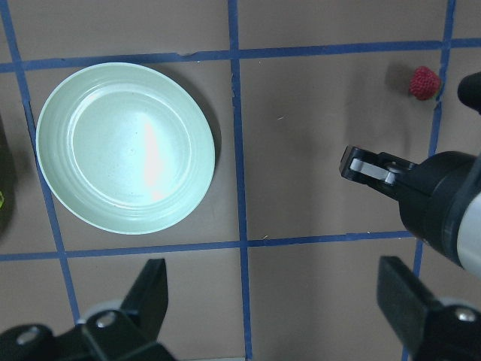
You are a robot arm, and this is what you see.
bigger irl out of the small red strawberry seen at (425, 86) and the plate seen at (125, 153): the plate
Which way the small red strawberry seen at (425, 86) moves to reach the plate seen at (125, 153), left or right in the image: left.
The small red strawberry seen at (425, 86) is the target; the vertical direction the plate seen at (125, 153) needs to travel in the image is up.
